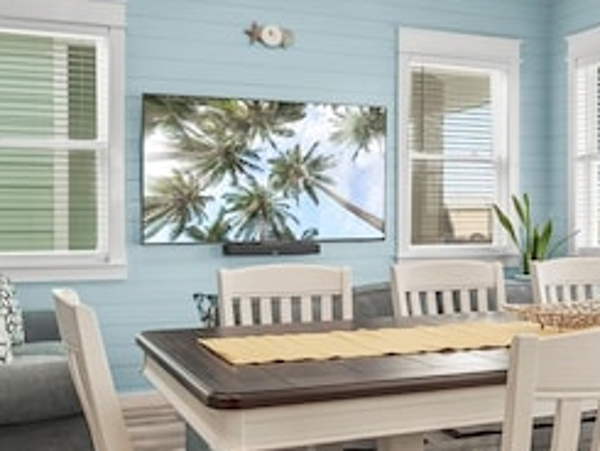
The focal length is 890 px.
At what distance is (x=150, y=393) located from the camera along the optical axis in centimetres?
586

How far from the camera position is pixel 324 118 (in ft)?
20.4

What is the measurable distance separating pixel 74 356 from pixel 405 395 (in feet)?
2.12

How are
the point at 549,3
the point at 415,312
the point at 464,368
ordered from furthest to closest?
the point at 549,3 → the point at 415,312 → the point at 464,368

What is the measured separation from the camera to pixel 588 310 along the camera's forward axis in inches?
89.9

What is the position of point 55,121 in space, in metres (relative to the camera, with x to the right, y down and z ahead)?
(-1.49, -0.65, 5.81)

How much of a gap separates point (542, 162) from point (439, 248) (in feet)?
3.67

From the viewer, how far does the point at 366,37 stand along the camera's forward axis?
632cm

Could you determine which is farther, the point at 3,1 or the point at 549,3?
the point at 549,3

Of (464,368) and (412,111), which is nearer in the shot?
(464,368)

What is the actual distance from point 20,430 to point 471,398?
219cm

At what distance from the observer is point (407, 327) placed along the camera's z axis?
2.47m

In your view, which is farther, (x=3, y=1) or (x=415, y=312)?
(x=3, y=1)

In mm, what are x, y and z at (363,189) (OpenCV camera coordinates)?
(465, -252, 6309)

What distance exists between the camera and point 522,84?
22.1 feet

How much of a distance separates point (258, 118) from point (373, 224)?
110 centimetres

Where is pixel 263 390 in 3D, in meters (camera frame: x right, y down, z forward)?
(-0.06, 0.29, 1.61)

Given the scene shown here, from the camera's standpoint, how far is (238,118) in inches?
237

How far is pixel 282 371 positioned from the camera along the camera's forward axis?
1.82m

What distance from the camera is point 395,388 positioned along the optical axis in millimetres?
1636

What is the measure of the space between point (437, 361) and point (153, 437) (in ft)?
10.4

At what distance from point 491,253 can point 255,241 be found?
1.89 metres

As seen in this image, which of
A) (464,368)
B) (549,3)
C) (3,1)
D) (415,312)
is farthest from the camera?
(549,3)
